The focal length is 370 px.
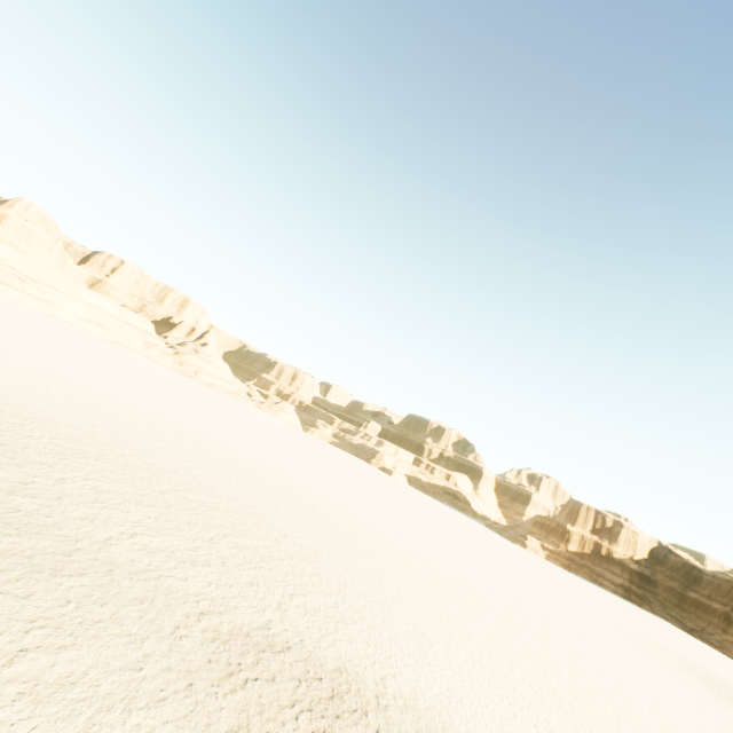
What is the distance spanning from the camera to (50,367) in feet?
90.9

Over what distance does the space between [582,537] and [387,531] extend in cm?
7106

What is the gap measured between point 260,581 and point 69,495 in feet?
21.4

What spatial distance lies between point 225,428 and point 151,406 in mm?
9089

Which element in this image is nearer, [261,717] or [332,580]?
[261,717]

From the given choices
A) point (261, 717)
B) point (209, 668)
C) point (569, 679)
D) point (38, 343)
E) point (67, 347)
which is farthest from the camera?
point (67, 347)

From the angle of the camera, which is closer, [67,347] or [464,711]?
[464,711]

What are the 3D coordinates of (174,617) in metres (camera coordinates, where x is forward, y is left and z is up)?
(8.47, 4.43, -5.81)

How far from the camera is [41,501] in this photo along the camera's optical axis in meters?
10.4

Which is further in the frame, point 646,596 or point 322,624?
point 646,596

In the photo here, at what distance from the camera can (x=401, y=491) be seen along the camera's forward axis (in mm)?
71375

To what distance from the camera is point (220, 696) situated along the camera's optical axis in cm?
702

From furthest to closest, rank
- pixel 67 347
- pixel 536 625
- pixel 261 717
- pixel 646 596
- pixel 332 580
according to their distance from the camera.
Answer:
pixel 646 596 → pixel 67 347 → pixel 536 625 → pixel 332 580 → pixel 261 717

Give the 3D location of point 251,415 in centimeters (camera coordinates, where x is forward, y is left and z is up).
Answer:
(7488, 2352, -994)

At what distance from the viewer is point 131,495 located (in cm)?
1345

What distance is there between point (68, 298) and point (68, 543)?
279 ft

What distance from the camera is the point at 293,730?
23.3 ft

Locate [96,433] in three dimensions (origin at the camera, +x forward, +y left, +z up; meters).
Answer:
(18.19, 13.38, -3.32)

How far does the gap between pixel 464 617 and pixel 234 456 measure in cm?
1919

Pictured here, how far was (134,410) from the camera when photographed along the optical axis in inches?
1070

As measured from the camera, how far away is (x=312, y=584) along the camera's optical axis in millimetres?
13562

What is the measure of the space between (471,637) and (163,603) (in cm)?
1355

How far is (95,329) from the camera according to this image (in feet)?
252
